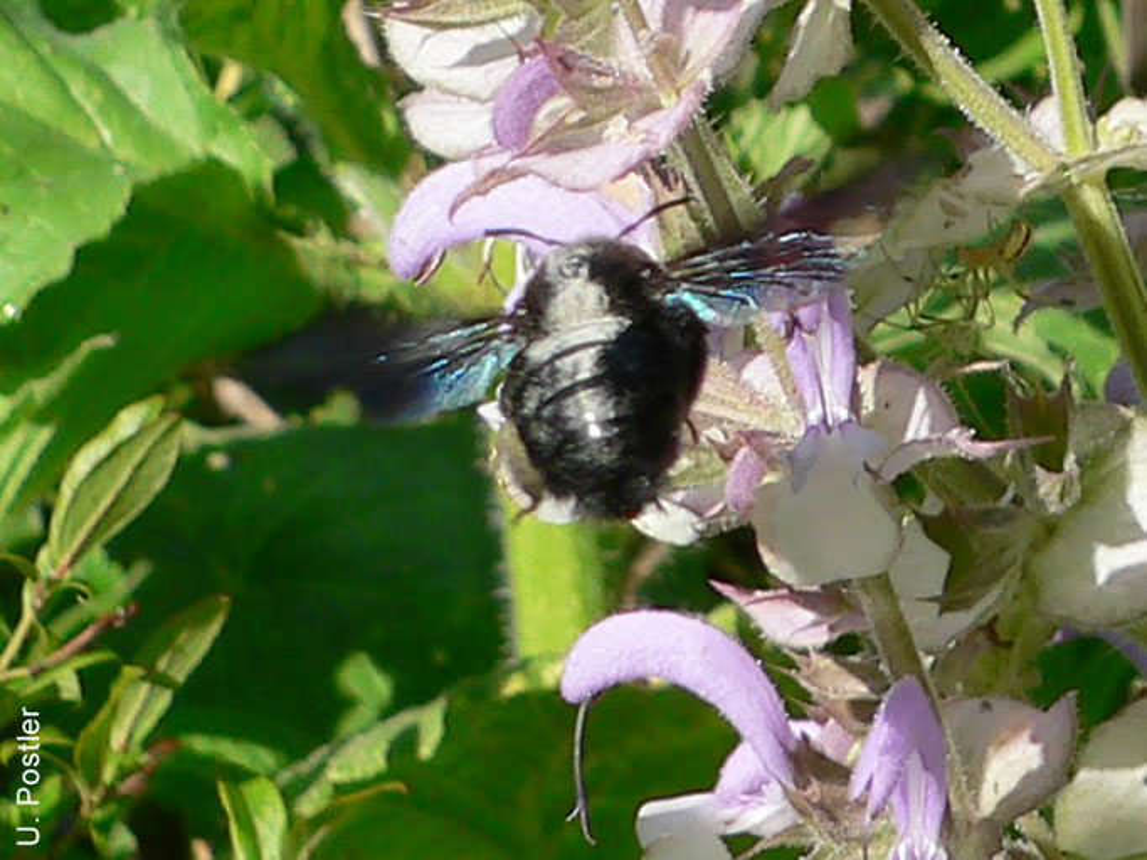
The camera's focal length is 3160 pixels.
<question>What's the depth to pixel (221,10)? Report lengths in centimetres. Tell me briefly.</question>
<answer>Depth: 32.7 centimetres.</answer>
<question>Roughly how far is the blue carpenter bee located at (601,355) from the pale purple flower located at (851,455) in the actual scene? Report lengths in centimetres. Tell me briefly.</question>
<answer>Estimated: 2.2 centimetres.</answer>
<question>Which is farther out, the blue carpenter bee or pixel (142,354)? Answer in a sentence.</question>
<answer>That would be pixel (142,354).</answer>
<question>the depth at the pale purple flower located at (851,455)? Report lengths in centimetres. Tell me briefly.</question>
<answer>23.8 centimetres, roughly.</answer>
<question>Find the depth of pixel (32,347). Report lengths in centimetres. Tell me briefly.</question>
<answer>Around 36.5 centimetres.</answer>
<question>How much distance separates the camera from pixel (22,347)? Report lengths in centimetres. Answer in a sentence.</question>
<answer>I'd say 36.5 centimetres.</answer>
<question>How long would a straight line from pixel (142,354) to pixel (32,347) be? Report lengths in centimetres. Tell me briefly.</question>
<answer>Best guess: 1.3 centimetres.</answer>
